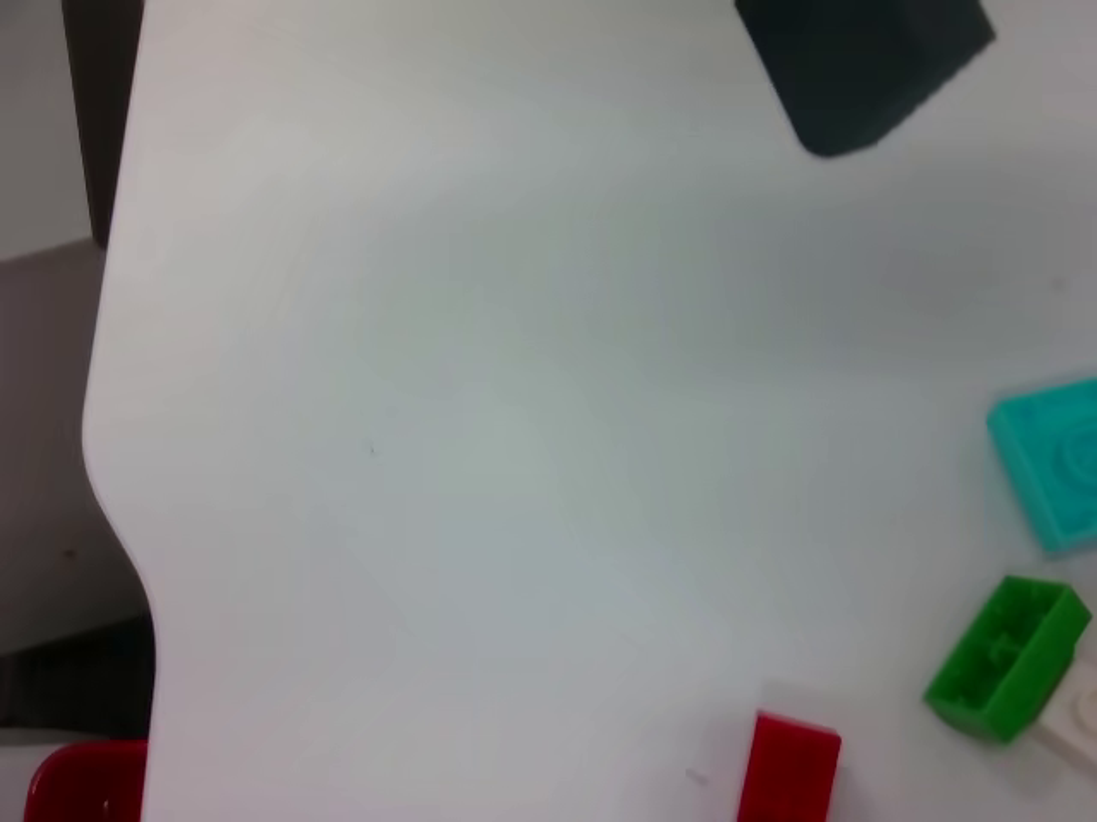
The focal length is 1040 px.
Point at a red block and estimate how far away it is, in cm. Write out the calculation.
Position in the image: (789, 768)
Edges: (746, 766), (833, 783)
Size in the image = sqrt((833 - 746)^2 + (783 - 766)^2) = 89 px
Actual size: about 1.6 cm
Distance from the camera = focal length * actual size / size in the image = 1040 * 1.6 / 89 = 18.7 cm
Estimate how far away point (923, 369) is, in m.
0.234
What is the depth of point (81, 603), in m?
0.939
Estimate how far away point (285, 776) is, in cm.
20.7
